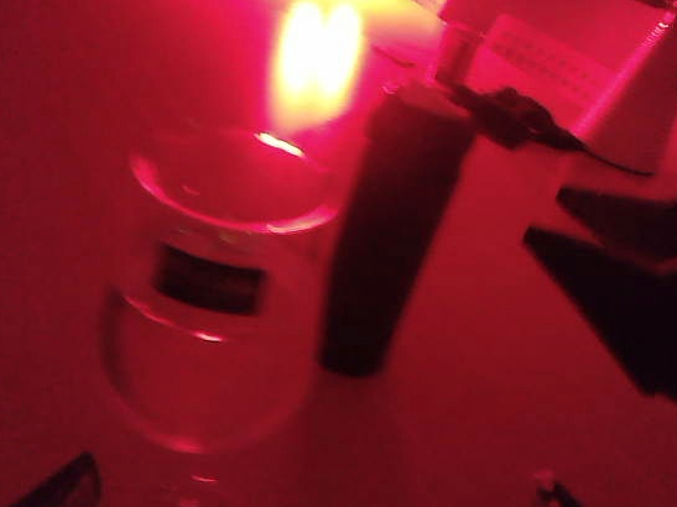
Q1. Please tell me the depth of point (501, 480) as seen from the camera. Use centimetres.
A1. approx. 37.4 centimetres

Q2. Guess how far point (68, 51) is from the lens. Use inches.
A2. approx. 30.6 inches

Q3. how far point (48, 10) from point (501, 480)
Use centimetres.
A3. approx. 90.2 centimetres

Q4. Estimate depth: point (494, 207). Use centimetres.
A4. approx. 69.5 centimetres

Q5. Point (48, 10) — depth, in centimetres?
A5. approx. 87.3 centimetres

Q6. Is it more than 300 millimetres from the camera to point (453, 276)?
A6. yes

